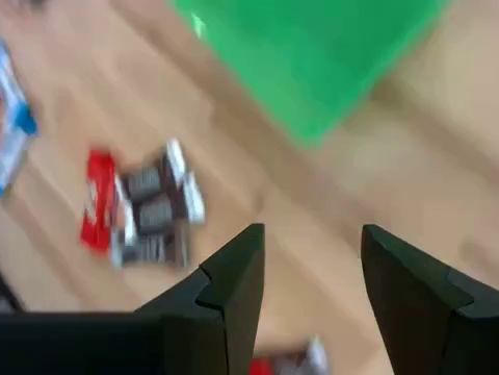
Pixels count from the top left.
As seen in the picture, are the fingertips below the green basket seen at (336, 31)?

Yes.

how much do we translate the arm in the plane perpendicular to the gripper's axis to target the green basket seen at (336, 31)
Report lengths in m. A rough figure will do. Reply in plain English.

To line the gripper up with the green basket, it should move 0.01 metres to the right and 0.07 metres up.

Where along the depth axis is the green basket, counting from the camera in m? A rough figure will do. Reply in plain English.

The distance from the camera to the green basket is 0.18 metres.

